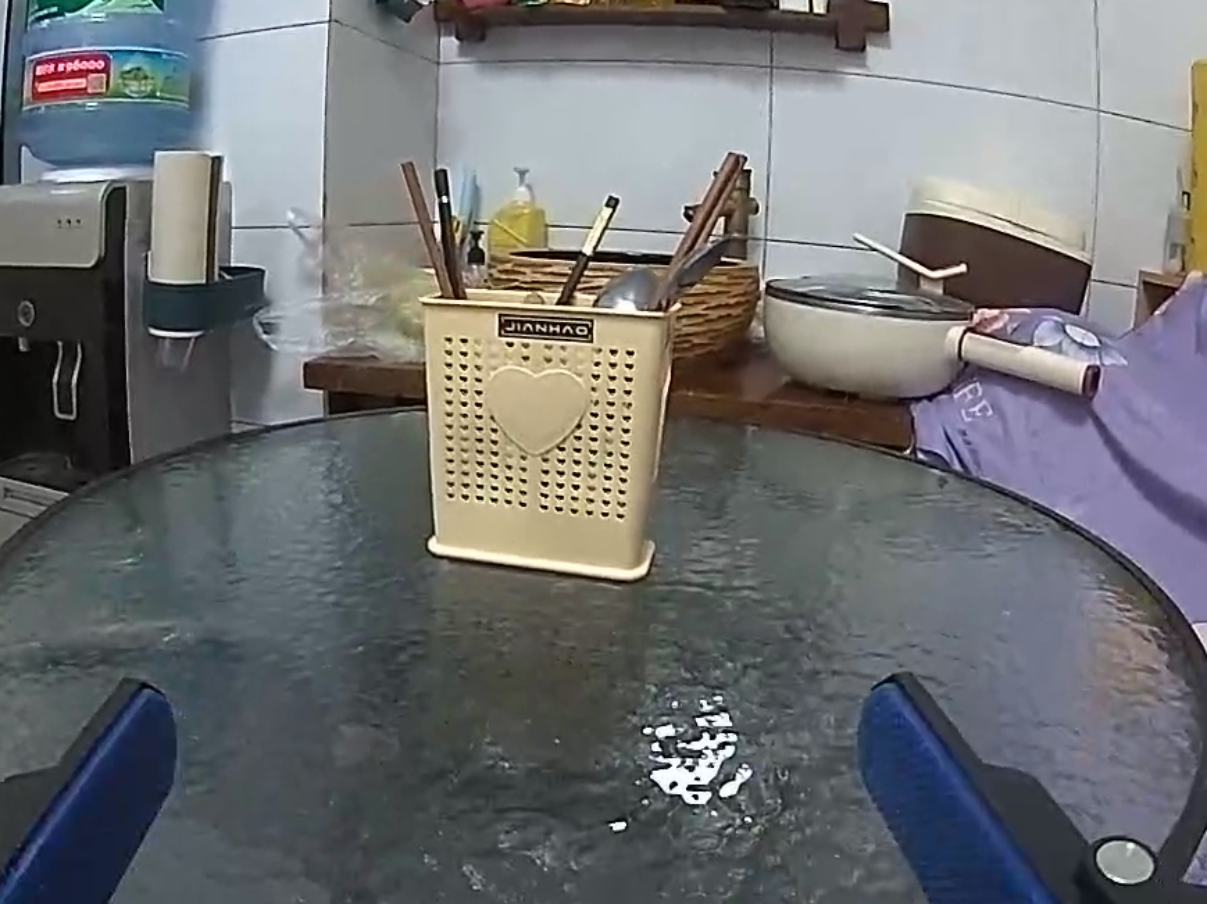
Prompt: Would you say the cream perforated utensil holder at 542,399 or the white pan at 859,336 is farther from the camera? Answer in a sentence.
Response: Between the cream perforated utensil holder at 542,399 and the white pan at 859,336, the more distant from the lens is the white pan.

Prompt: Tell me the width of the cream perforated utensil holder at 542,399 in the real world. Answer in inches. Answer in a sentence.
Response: Edge to edge, the cream perforated utensil holder at 542,399 spans 5.2 inches.

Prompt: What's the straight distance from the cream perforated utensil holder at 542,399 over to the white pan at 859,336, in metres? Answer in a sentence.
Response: The cream perforated utensil holder at 542,399 and the white pan at 859,336 sit about 0.619 metres from each other.

